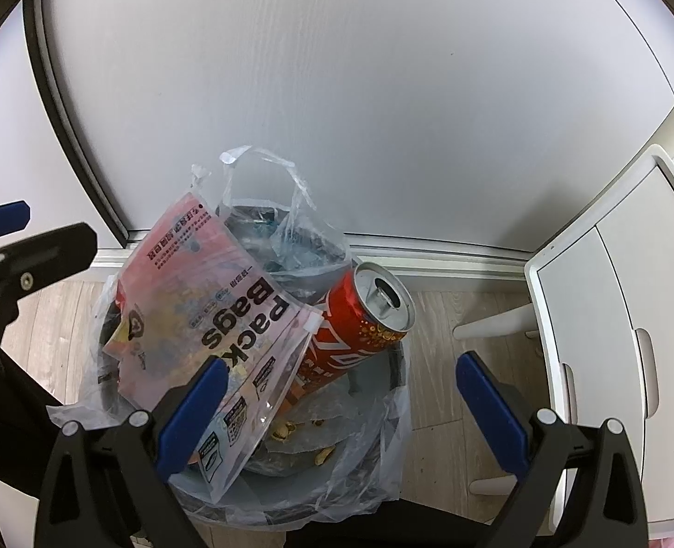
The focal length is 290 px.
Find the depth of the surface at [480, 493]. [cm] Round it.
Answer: 36 cm
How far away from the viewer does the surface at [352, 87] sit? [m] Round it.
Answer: 0.24 m
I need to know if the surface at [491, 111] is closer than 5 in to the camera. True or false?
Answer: false
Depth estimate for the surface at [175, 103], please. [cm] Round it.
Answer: 23 cm
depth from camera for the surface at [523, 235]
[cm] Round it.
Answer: 48 cm
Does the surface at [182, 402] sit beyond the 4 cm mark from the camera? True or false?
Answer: true
